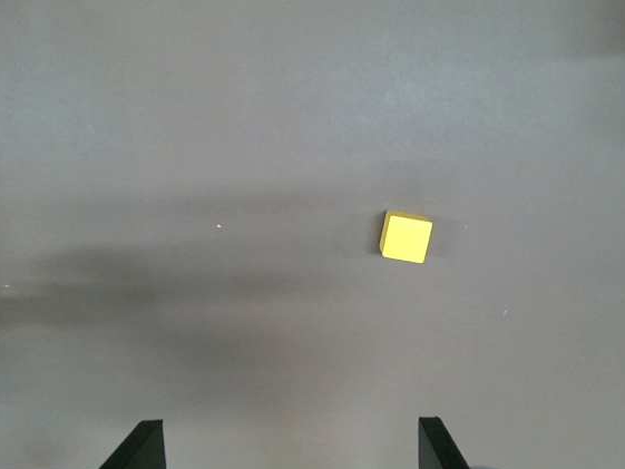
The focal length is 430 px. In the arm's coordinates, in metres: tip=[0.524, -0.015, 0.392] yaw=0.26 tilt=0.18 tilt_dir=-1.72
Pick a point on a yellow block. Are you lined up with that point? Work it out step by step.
Yellow block: at (408, 231)
Spot straight below the gripper: (331, 229)
Error right in the image ~ 0.091 m
Error up in the image ~ 0.007 m
Image right, in the arm's axes = (cos(yaw), sin(yaw)) = (cos(0.26), sin(0.26)) = (0.966, 0.257)
Image up, in the arm's axes = (-sin(yaw), cos(yaw)) = (-0.257, 0.966)
Move = error right * image right + error up * image up = 0.091 * (0.966, 0.257) + 0.007 * (-0.257, 0.966) = (0.086, 0.030) m
Target = tip + move = (0.524, -0.015) + (0.086, 0.030) = (0.610, 0.015) m
Length of the move = sqrt(0.086**2 + 0.030**2) = 0.091 m
Lined up (within 0.02 m)? 0.091 >= 0.02, so no
